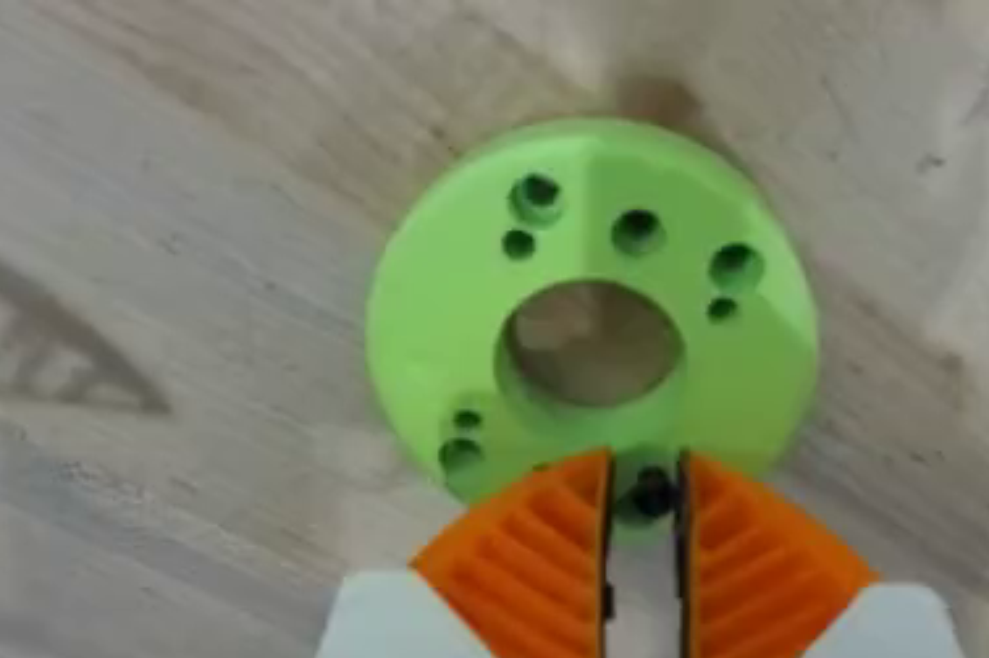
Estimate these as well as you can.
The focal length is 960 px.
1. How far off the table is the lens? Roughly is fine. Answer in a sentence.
The camera is 19 centimetres above the table.
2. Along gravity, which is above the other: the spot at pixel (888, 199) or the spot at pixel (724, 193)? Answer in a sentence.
Of the spot at pixel (888, 199) and the spot at pixel (724, 193), the spot at pixel (724, 193) is higher.
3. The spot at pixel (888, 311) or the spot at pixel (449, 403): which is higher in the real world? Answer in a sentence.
Of the spot at pixel (888, 311) and the spot at pixel (449, 403), the spot at pixel (449, 403) is higher.
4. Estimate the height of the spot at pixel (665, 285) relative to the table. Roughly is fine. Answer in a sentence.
Relative to the table, the height of the spot at pixel (665, 285) is 3 centimetres.
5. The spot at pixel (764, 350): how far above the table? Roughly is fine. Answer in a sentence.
Measured up from the table, the spot at pixel (764, 350) is at 3 centimetres.
